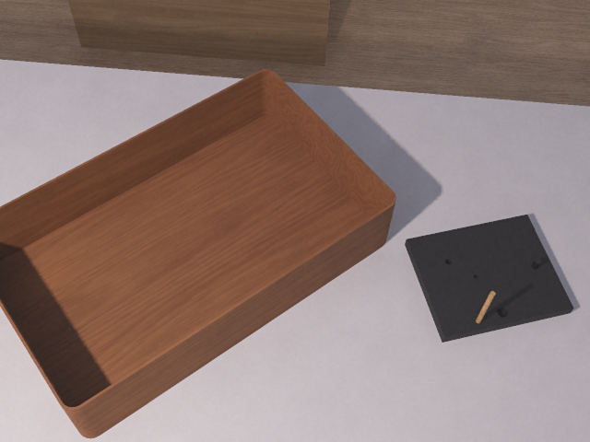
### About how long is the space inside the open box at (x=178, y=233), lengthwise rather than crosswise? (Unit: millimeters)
around 370 millimeters

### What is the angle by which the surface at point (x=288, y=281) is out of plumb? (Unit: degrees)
around 0 deg

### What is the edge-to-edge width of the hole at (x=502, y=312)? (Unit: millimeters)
around 11 millimeters

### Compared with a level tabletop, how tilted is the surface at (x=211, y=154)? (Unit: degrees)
around 0 deg

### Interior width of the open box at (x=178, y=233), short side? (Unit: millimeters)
around 224 millimeters

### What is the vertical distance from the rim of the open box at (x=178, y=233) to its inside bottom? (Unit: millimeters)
around 77 millimeters

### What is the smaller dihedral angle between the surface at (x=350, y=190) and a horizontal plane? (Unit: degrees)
around 90 deg

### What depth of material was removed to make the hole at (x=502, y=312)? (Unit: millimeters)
around 8 millimeters

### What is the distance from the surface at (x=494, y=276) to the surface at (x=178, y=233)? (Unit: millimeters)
around 341 millimeters

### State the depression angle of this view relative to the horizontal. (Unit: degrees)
around 57 deg

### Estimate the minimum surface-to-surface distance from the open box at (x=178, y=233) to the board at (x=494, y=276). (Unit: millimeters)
around 20 millimeters

